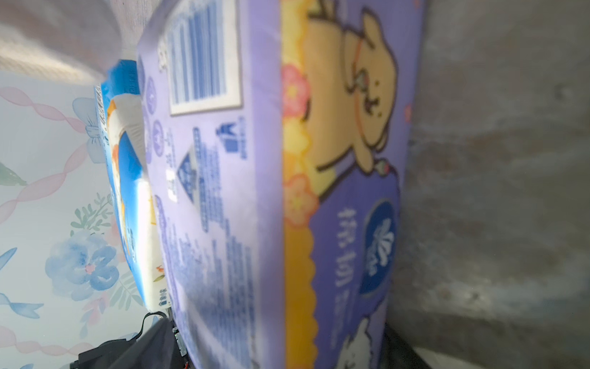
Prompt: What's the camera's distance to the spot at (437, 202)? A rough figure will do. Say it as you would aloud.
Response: Seventy-seven millimetres.

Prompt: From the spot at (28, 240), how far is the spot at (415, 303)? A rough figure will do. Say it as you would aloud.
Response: Seven hundred twenty-eight millimetres.

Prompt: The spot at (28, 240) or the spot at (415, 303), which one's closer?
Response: The spot at (415, 303).

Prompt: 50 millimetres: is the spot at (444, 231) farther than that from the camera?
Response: Yes.

